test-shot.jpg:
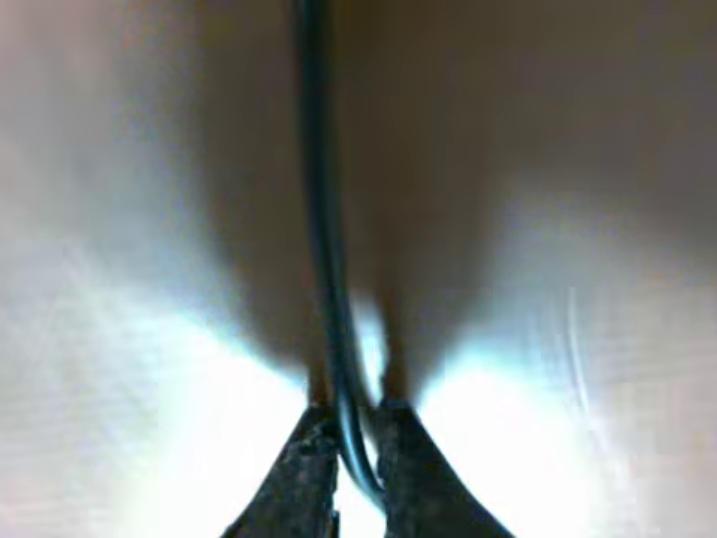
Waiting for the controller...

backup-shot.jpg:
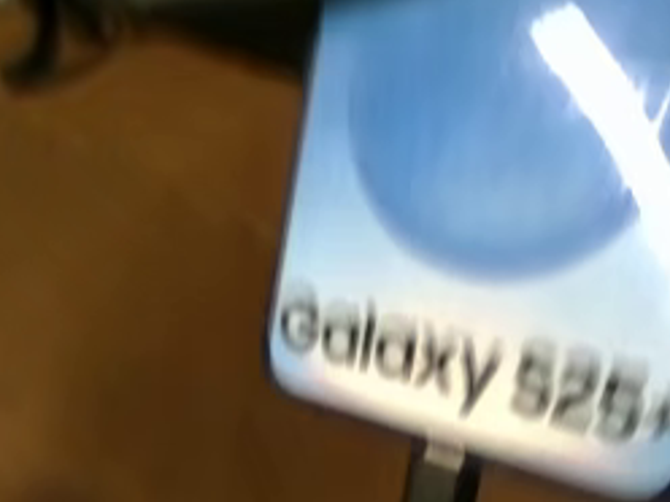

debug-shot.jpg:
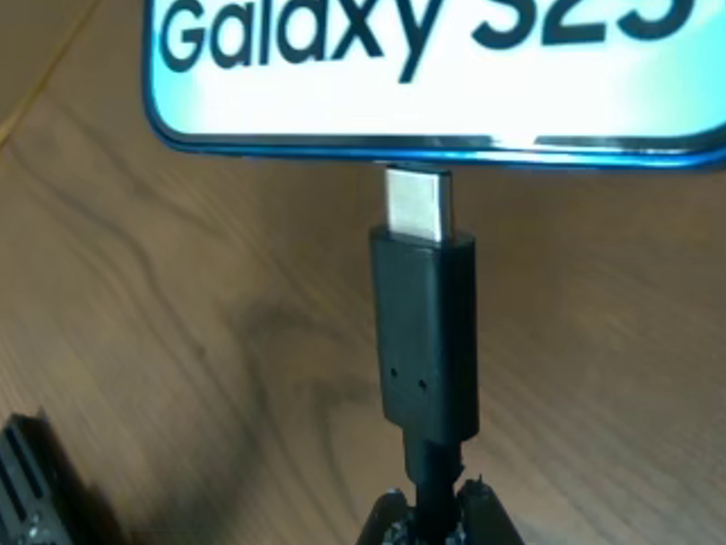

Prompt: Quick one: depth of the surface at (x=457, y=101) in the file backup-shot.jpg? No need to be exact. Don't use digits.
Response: Fourteen centimetres.

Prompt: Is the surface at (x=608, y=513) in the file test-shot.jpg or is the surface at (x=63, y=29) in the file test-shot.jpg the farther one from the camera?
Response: The surface at (x=608, y=513) in the file test-shot.jpg.

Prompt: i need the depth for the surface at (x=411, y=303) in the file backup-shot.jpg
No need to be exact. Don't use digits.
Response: Fourteen centimetres.

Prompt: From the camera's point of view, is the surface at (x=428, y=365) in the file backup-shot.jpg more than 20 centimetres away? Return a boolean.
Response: False

